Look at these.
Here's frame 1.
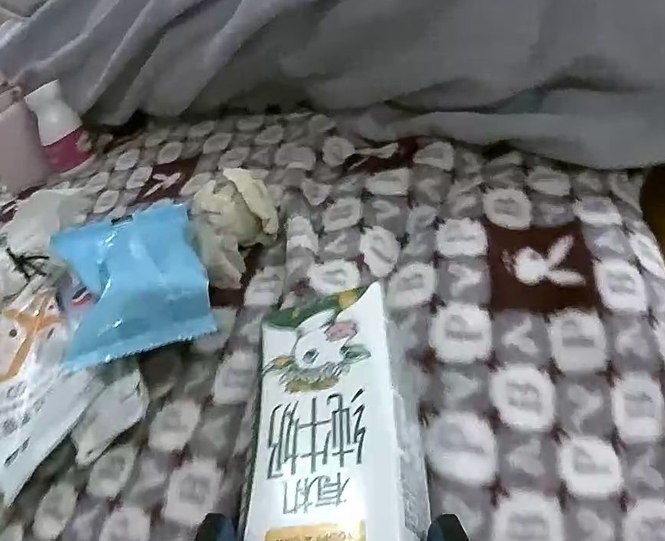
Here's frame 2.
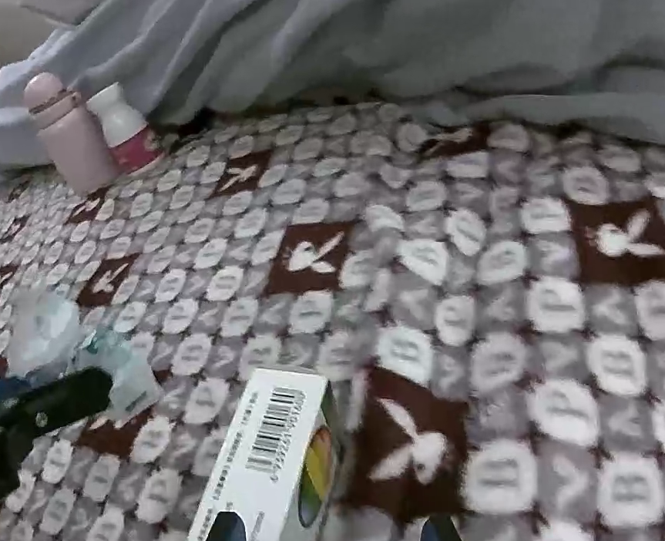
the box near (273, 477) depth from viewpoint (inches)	5.0
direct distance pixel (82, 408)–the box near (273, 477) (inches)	3.1
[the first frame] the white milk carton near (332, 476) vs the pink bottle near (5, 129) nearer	white milk carton
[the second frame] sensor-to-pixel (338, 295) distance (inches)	9.6
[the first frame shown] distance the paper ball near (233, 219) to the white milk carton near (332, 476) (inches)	6.4
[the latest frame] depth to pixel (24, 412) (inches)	4.8
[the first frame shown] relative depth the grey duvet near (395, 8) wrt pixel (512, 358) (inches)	2.2
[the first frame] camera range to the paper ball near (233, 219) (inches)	9.5
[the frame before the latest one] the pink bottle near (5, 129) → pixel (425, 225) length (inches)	18.4
